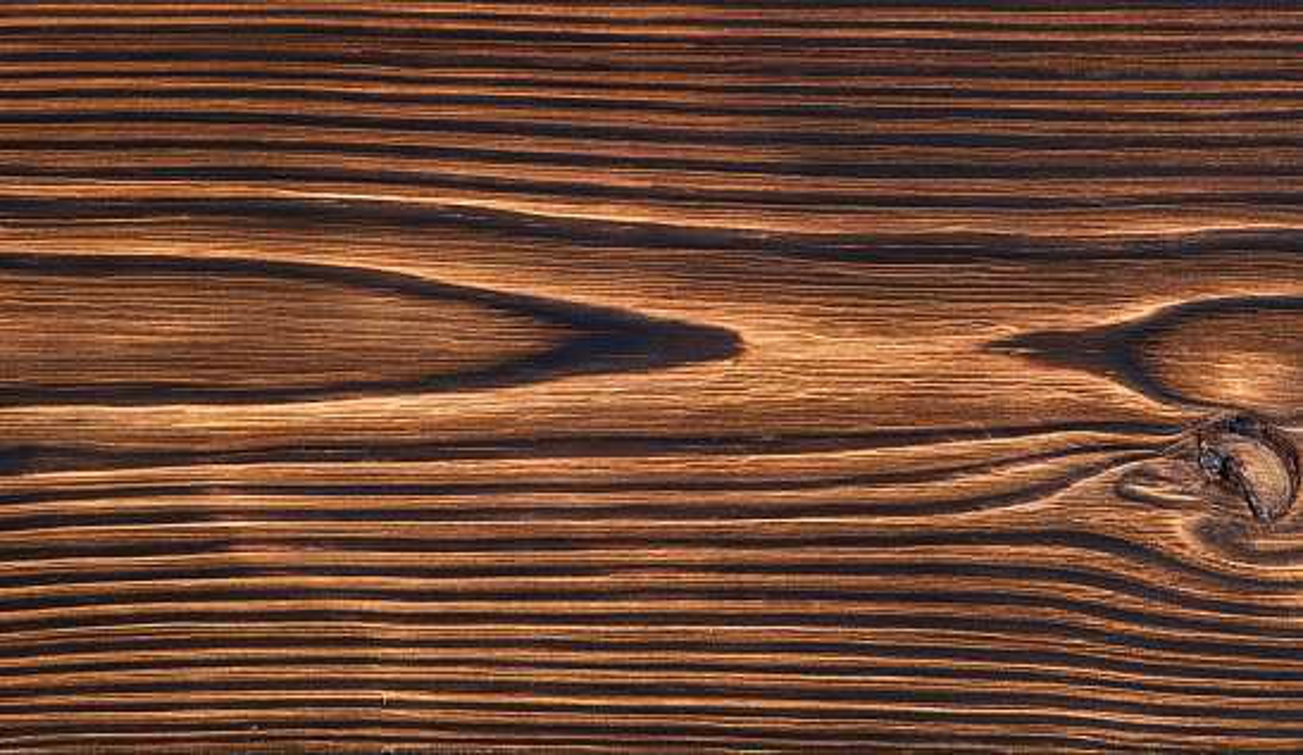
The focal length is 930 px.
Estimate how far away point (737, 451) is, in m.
0.139
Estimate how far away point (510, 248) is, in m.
0.137
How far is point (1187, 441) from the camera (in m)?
0.136
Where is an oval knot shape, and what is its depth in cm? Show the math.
Pixel: (1249, 463)
Opposite edges: (1206, 422), (1292, 501)
Size in the image = √((1292 − 1206)² + (501 − 422)²) = 117 px
True size ≈ 1.7 cm
Depth = focal length × true size / size in the image = 930 × 1.7 / 117 = 13.5 cm
